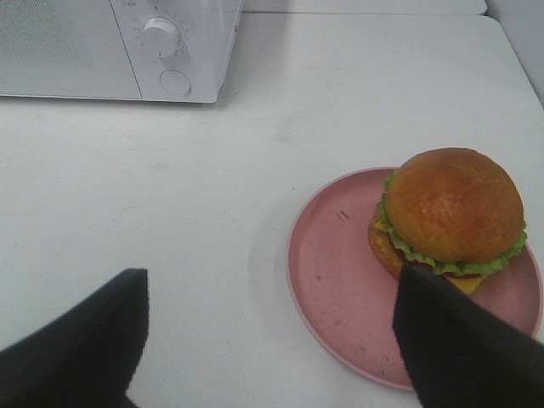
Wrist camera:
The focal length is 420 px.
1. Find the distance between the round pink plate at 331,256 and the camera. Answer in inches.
15.8 in.
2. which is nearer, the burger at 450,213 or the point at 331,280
The burger at 450,213.
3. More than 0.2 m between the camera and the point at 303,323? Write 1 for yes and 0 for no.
1
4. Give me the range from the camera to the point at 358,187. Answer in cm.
42.5 cm.
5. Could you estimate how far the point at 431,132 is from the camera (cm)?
50.1 cm.
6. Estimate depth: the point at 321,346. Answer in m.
0.349 m.
